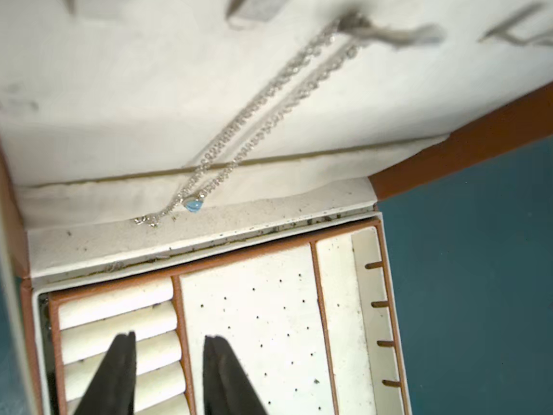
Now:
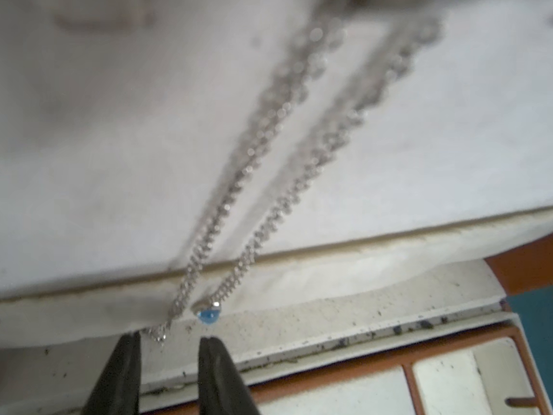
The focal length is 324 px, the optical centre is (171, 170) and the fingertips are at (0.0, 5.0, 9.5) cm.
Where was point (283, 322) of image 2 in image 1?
[238, 215]
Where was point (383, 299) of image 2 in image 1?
[303, 201]
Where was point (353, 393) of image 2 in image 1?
[279, 259]
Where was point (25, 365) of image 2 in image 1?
[54, 242]
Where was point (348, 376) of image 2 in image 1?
[277, 249]
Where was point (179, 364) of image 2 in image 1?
[166, 242]
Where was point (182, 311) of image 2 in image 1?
[177, 202]
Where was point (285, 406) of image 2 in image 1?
[237, 267]
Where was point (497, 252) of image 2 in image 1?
[376, 171]
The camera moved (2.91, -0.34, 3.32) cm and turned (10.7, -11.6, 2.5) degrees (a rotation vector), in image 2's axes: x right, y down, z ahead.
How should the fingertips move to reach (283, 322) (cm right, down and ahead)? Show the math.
Match in image 1: (238, 215)
Lens distortion: small, but non-square pixels can throw off triangulation
Estimated depth ~ 12.7 cm
Right of the camera ~ 4.4 cm
Down from the camera ~ 5.6 cm
From the fingertips = (right, down, depth) - fingertips = (4.4, 5.6, 12.7) - (0.0, 5.0, 9.5) = (4.4, 0.6, 3.2) cm
Between the fingers? no
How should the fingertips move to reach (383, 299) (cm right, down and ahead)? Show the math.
Match in image 1: (303, 201)
Lens distortion: small, but non-square pixels can throw off triangulation
Estimated depth ~ 13.7 cm
Right of the camera ~ 9.0 cm
Down from the camera ~ 5.1 cm
From the fingertips = (right, down, depth) - fingertips = (9.0, 5.1, 13.7) - (0.0, 5.0, 9.5) = (9.0, 0.1, 4.2) cm
Between the fingers? no
